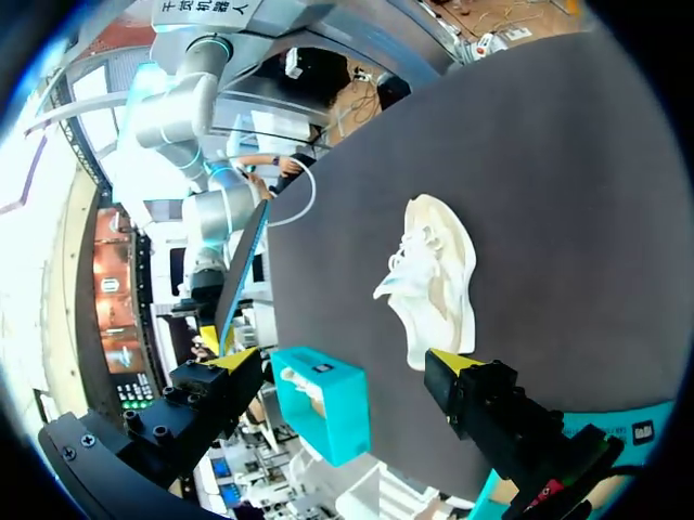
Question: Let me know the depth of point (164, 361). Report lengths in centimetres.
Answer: 444.6 centimetres

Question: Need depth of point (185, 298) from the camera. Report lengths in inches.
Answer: 11.6 inches

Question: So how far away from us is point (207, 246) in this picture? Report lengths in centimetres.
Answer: 40.0 centimetres

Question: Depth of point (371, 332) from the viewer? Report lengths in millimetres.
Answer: 543 millimetres

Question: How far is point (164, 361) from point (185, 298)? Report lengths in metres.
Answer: 6.802 metres

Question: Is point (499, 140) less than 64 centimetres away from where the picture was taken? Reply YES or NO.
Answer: YES

